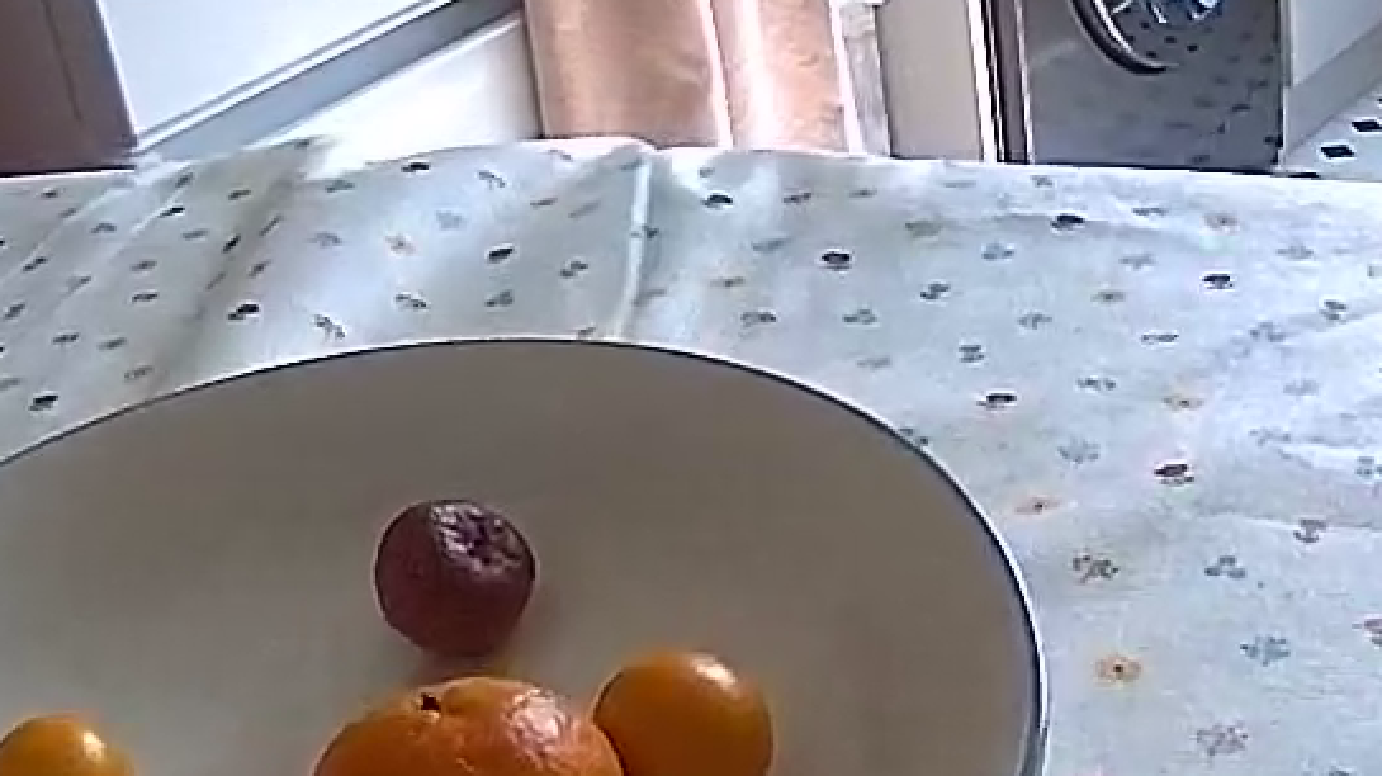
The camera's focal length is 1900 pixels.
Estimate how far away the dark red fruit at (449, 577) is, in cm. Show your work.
True size ≈ 2.6 cm
Edges: (375, 552), (529, 604)
Size in the image = √((529 - 375)² + (604 - 552)²) = 163 px
Depth = focal length · true size / size in the image = 1900 · 2.6 / 163 = 30.3 cm
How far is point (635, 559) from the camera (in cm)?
30.8
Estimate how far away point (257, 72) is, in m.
1.113
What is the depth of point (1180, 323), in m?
0.378
